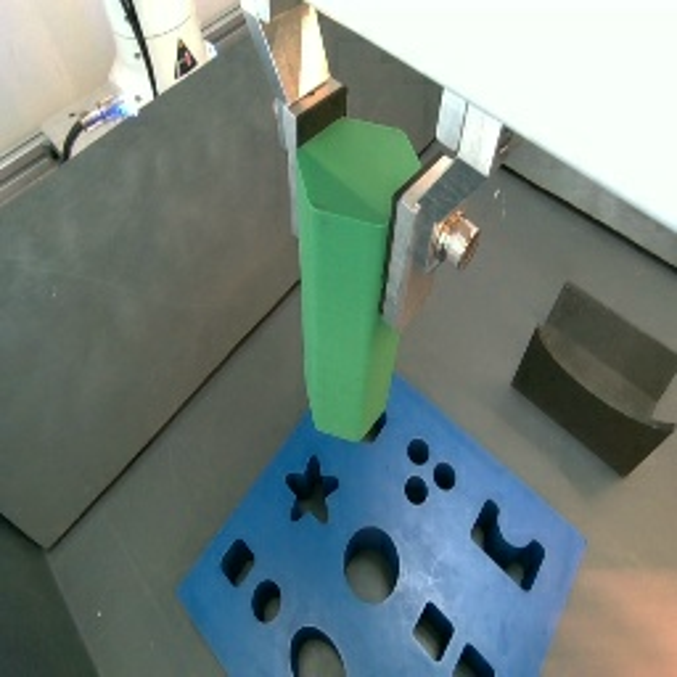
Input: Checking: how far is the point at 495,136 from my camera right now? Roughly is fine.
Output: It's roughly 91 millimetres from the lens.
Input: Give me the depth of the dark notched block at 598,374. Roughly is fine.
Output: It's 429 millimetres away.
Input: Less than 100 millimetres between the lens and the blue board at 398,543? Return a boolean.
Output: false
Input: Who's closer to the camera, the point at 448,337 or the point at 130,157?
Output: The point at 130,157 is nearer.
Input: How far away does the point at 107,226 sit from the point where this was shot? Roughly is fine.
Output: Around 393 millimetres.
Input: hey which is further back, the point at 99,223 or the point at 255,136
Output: The more distant is the point at 255,136.
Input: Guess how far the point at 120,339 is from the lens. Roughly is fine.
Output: It's about 404 millimetres away.
